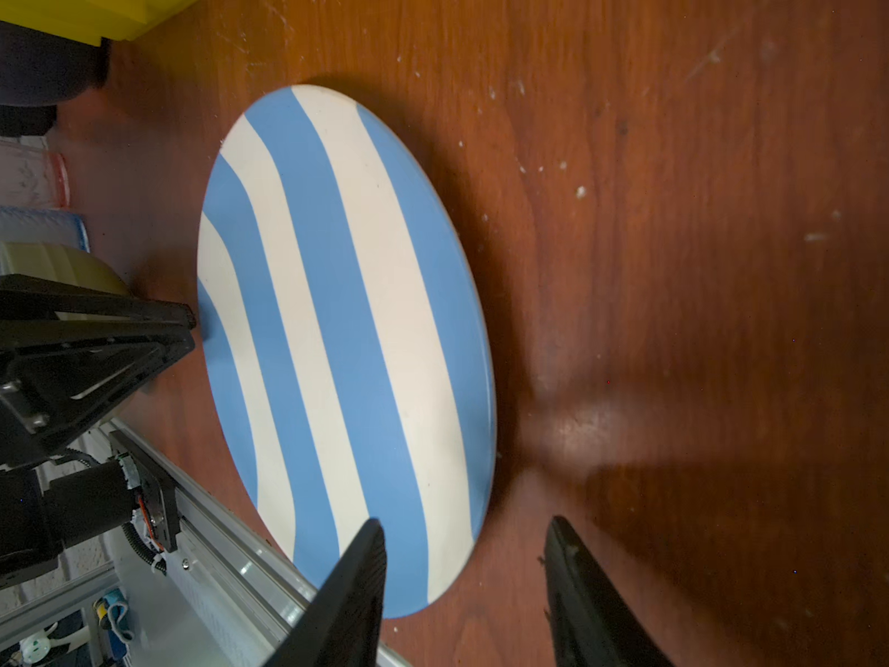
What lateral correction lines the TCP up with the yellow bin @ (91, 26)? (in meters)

left: 0.227 m

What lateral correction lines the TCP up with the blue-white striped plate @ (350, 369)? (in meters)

left: 0.043 m

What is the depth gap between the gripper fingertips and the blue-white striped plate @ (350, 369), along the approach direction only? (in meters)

0.065 m

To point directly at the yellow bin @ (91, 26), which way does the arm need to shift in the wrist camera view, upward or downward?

up

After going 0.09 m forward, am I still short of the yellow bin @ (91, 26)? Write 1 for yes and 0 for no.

1

